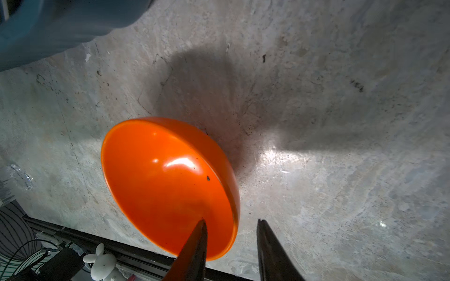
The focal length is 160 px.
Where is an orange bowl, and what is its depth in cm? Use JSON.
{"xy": [171, 179], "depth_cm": 15.8}
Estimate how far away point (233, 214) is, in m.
0.091
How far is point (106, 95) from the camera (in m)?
0.173
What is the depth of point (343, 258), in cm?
14.6
